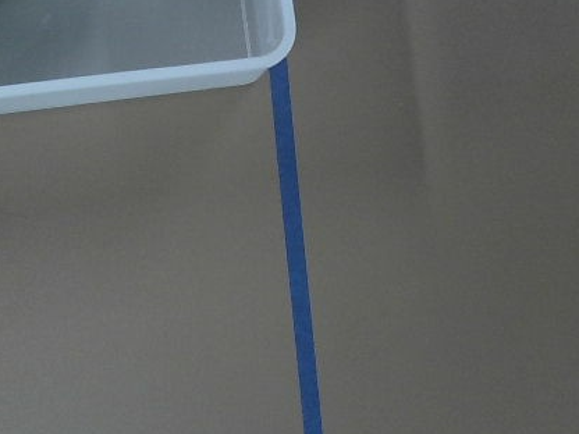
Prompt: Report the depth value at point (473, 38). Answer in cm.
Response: ~34.7 cm

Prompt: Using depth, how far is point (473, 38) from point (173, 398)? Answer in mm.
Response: ~252 mm

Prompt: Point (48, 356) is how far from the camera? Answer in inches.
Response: ~13.6 in

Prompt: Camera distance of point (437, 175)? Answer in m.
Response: ~0.351 m

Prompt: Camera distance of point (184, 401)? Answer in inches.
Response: ~13.8 in

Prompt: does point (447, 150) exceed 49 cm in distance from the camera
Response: No

